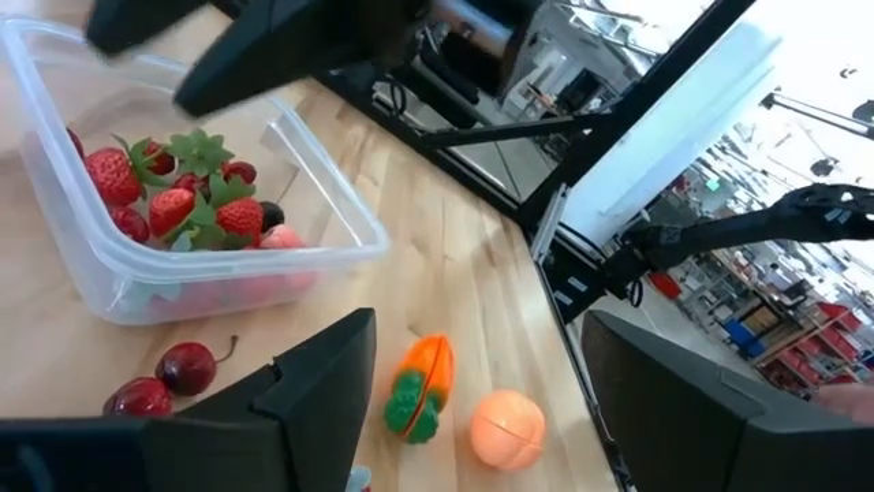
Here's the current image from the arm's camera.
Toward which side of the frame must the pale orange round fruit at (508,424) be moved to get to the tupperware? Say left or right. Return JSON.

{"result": "left"}

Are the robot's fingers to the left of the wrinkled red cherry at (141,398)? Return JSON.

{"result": false}

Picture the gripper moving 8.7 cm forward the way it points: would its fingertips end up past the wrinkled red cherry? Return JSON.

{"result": true}

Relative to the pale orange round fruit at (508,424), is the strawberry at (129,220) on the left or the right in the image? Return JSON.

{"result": "left"}

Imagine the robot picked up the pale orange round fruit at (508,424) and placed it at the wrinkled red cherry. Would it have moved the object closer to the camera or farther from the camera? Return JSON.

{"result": "closer"}

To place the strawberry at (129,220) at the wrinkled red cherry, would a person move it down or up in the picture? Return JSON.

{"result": "down"}

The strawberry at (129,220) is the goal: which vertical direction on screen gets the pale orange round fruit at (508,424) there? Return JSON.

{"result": "up"}

